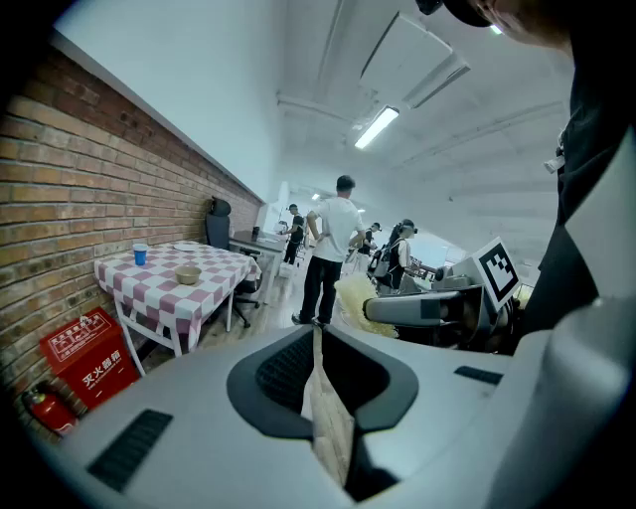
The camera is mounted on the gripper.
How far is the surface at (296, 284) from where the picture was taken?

120.5 in

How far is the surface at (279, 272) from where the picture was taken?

133.7 in

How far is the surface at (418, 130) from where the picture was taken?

77.2 in

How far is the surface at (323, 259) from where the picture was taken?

64.5 in

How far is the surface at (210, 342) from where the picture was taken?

40.5 in

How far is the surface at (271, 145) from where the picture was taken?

89.7 in

